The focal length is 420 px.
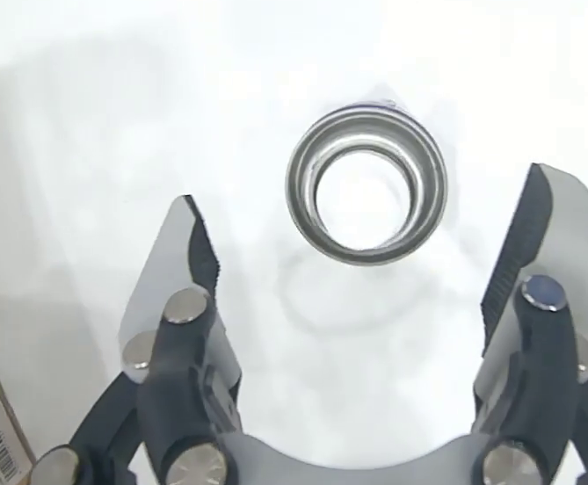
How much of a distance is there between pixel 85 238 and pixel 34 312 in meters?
0.061

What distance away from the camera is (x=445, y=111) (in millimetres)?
187

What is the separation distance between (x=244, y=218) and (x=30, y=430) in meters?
0.208

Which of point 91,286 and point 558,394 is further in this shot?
point 91,286

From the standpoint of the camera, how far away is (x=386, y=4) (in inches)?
6.89

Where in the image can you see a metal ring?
(366, 195)

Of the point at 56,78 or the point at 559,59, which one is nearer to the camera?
the point at 559,59

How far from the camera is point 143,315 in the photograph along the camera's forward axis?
94 millimetres

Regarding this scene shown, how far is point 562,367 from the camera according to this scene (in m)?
0.066

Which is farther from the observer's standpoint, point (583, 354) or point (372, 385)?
point (372, 385)

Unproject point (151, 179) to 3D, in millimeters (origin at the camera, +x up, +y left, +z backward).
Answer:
(32, 73, -233)

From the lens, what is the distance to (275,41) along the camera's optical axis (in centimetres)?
19.2

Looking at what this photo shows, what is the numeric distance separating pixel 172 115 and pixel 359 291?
13.0 centimetres

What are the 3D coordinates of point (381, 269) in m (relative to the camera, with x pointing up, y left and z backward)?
(-0.016, -0.044, -0.225)

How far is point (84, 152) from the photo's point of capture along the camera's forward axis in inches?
9.26

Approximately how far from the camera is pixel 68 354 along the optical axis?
0.288m

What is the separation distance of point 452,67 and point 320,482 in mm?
172

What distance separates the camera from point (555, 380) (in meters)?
0.066
